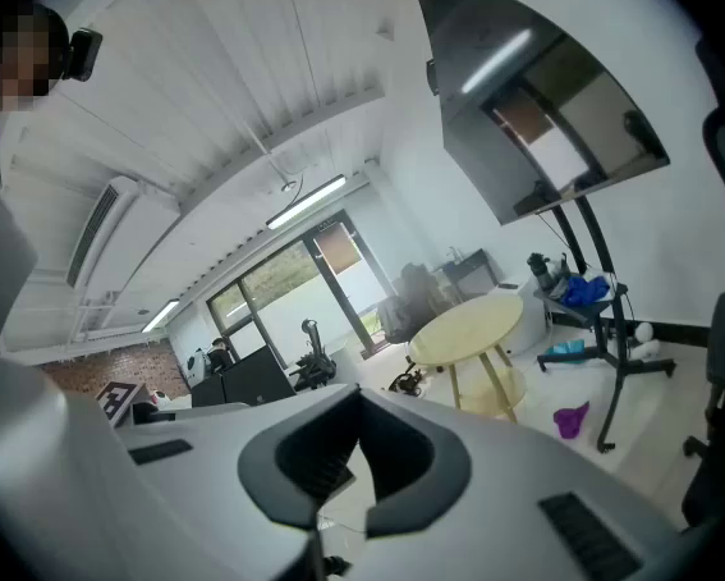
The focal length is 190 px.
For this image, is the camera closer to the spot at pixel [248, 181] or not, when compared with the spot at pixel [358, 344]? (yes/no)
yes

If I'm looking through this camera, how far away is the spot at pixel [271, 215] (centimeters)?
259cm

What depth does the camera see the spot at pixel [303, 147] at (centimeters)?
175cm

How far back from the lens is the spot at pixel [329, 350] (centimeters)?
267cm

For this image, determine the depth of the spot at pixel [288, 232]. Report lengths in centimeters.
286cm

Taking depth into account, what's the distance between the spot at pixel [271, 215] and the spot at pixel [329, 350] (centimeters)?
216cm

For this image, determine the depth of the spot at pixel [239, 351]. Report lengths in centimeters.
320cm

